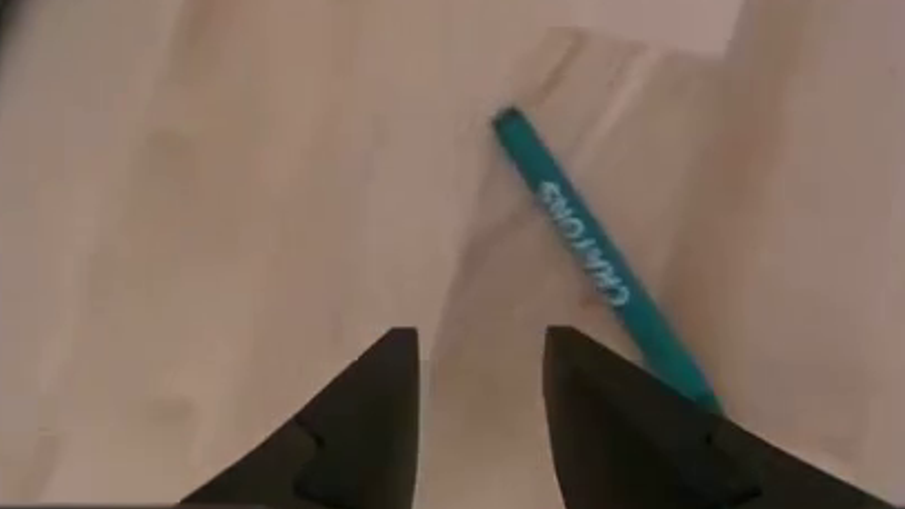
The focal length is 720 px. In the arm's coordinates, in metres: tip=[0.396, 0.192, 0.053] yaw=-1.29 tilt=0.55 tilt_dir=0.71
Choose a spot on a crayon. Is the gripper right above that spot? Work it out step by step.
Crayon: pixel (601, 261)
Where the gripper would land: (532, 347)
Error right in the image ≈ 0.016 m
Error up in the image ≈ 0.018 m
Image right, in the arm's axes = (cos(yaw), sin(yaw)) = (cos(-1.29), sin(-1.29)) = (0.277, -0.961)
Image up, in the arm's axes = (-sin(yaw), cos(yaw)) = (0.961, 0.277)
Move = error right × image right + error up × image up = 0.016 × (0.277, -0.961) + 0.018 × (0.961, 0.277) = (0.022, -0.010) m
New position = tip + move = (0.396, 0.192) + (0.022, -0.010) = (0.418, 0.182) m
Length of the move = √(0.022² + (-0.010)²) = 0.024 m
Lined up (within 0.02 m)? 0.024 ≥ 0.02, so no
